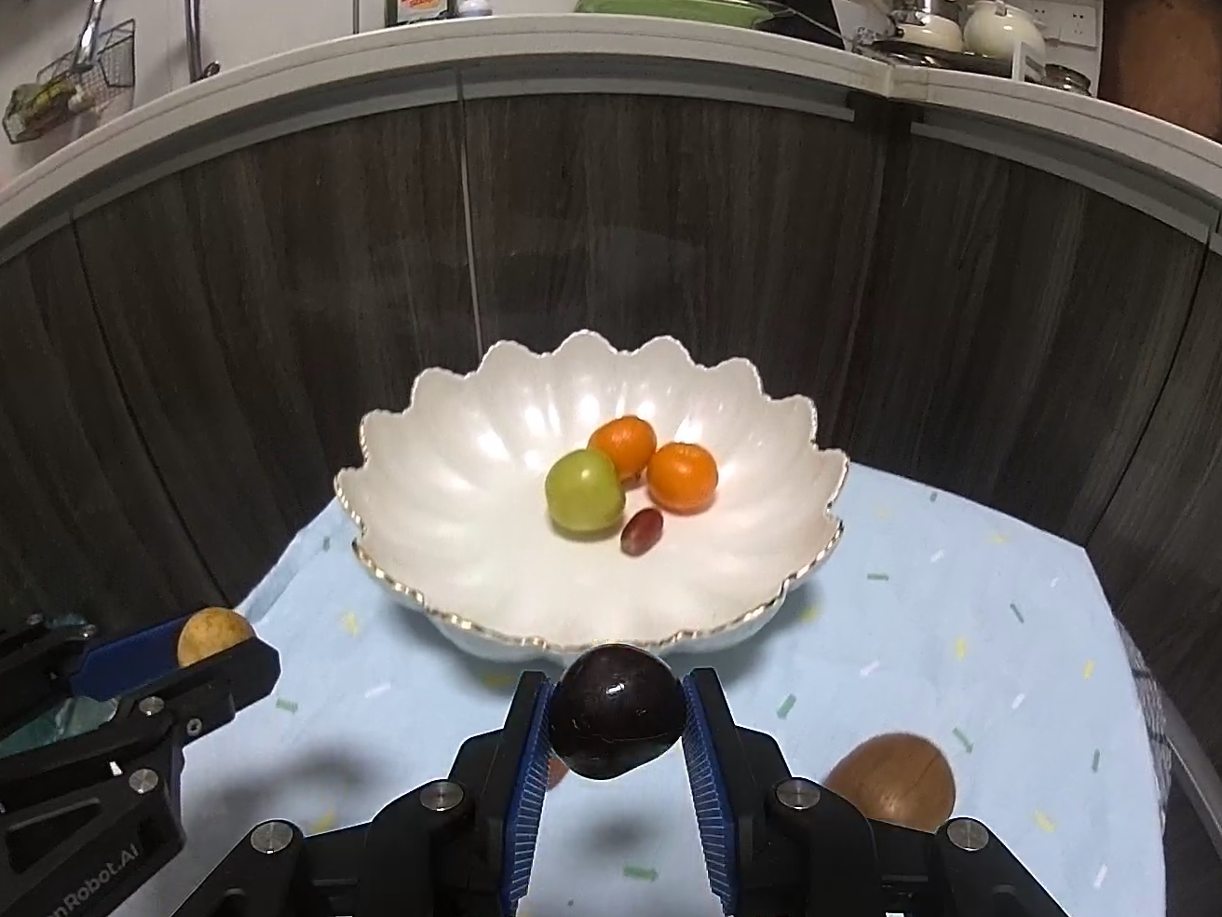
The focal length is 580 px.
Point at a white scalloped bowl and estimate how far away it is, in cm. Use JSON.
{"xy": [444, 501], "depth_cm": 35.4}
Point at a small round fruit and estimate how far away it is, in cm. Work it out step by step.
Location: (584, 497)
Edges: (570, 453), (595, 533)
Size in the image = √((595 − 570)² + (533 − 453)²) = 84 px
True size ≈ 4.8 cm
Depth = focal length × true size ÷ size in the image = 580 × 4.8 ÷ 84 = 33.1 cm
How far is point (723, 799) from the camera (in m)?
0.07
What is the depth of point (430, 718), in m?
0.26
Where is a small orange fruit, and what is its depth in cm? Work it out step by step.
Location: (682, 472)
Edges: (647, 478), (717, 478)
Size in the image = 717 − 647 = 70 px
True size ≈ 4.3 cm
Depth = focal length × true size ÷ size in the image = 580 × 4.3 ÷ 70 = 35.6 cm
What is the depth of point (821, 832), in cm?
6.4
